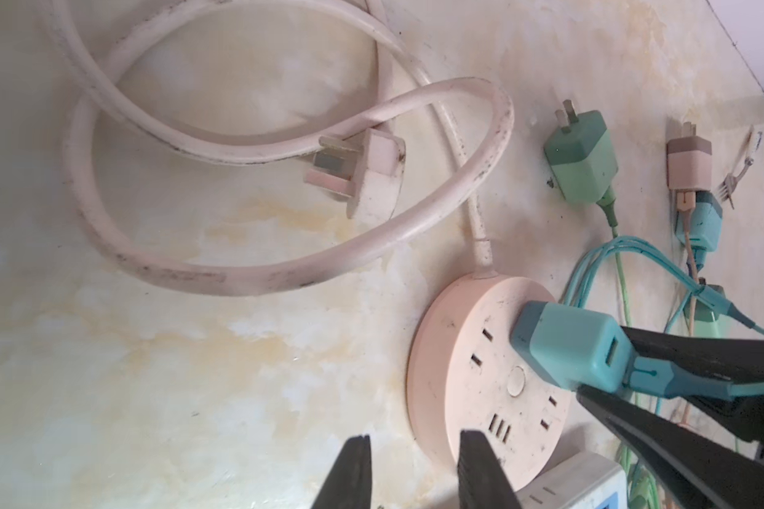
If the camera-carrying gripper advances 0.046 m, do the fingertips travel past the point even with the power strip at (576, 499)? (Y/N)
N
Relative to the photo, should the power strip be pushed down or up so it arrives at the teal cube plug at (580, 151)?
up
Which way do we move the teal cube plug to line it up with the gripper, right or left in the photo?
left
